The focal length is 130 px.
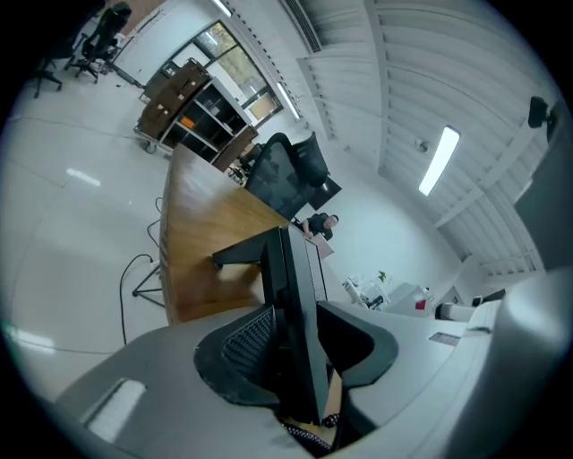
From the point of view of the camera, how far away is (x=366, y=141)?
7.322 ft

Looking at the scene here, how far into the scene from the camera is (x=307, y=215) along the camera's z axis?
2699 mm

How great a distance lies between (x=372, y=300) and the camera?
3.763 feet

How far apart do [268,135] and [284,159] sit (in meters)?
4.158

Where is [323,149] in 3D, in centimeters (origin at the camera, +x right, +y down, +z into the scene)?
(90.7, -211.3, 313.7)

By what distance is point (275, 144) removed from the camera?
0.478 metres

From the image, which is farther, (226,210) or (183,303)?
(226,210)

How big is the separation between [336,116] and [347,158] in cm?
100.2

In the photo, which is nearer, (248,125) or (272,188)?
(272,188)

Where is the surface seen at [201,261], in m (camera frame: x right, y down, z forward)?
(-0.094, 0.034, 0.130)

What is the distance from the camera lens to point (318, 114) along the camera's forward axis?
256.2 centimetres

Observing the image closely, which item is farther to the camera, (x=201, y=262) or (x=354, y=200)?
(x=354, y=200)

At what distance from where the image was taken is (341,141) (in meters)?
3.003

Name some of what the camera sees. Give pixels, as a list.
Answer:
- dark bar (295, 295)

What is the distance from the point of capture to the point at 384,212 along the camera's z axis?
7.220 feet

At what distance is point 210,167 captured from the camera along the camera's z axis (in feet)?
1.047

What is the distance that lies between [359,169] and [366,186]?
484 mm

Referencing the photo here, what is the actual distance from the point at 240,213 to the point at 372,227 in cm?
249.6
